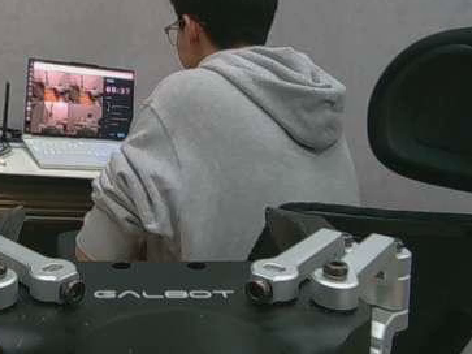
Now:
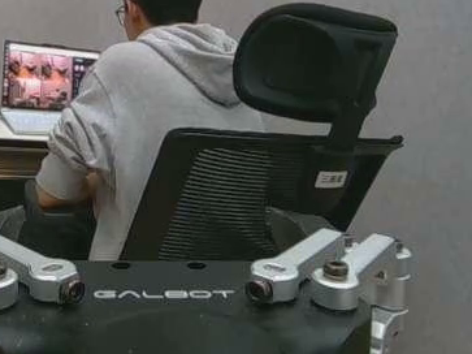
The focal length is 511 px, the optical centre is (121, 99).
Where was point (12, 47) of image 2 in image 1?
[36, 66]
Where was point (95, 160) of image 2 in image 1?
[156, 224]
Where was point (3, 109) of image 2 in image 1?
[25, 137]
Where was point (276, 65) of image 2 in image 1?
[432, 114]
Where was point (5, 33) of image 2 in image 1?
[29, 49]
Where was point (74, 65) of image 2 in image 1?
[105, 87]
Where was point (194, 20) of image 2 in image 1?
[265, 41]
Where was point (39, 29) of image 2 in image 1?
[65, 45]
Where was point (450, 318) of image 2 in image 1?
out of view
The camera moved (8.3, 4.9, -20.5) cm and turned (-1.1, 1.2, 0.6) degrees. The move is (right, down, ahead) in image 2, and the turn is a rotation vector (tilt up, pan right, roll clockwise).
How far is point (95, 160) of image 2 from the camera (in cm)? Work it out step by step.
In image 1: (156, 224)
Lens distortion: small
Without the rotation = (156, 224) rotated by (1.1, -1.2, -0.6) degrees = (146, 213)
Parallax in y = 213 - 160 = 53 px
Pixels from centre = 213 - 99 = 114 px
Depth = (focal length * move down - pixels from centre * move ahead) / parallax = (511 * 4.9 - 114 * (-20.5)) / 53 = (2503.9 - (-2337)) / 53 = 4840.9 / 53 = 91.3 cm
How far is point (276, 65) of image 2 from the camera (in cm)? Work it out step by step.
In image 1: (432, 114)
Lens distortion: small
Without the rotation = (432, 114) rotated by (1.1, -1.2, -0.6) degrees = (418, 101)
Parallax in x = 418 - 276 = 142 px
Pixels from centre = 418 - 121 = 297 px
Depth = (focal length * move right - pixels from centre * move ahead) / parallax = (511 * 8.3 - 297 * (-20.5)) / 142 = (4241.3 - (-6088.5)) / 142 = 10329.8 / 142 = 72.7 cm
